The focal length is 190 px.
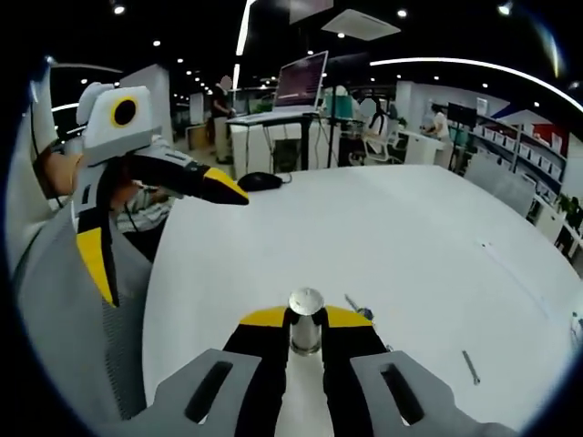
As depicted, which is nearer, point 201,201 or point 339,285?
point 339,285

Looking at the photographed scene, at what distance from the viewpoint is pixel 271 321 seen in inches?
3.46

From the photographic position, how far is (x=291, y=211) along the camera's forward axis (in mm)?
369

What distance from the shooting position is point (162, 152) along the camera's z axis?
0.15 m

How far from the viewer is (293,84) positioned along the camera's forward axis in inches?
25.17

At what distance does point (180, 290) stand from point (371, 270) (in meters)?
0.25

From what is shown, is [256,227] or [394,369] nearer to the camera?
[394,369]

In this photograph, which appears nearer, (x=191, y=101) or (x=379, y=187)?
(x=379, y=187)

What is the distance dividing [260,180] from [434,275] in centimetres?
40.5

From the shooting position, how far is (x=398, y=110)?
15.106 ft

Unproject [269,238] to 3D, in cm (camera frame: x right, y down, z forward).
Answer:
(-4.8, 2.5, 29.8)

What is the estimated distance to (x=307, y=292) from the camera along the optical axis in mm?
108

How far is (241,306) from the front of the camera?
7.60 inches

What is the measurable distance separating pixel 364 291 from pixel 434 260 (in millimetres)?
144

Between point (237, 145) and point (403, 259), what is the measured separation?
2012mm

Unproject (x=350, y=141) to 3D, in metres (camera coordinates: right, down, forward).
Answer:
(0.601, -0.981, 2.139)

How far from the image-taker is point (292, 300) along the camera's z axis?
0.10 metres

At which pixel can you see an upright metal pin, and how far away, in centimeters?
(307, 320), 10.1 centimeters

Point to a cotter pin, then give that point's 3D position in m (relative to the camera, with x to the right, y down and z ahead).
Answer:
[351,303], at (0.039, 0.063, 0.138)
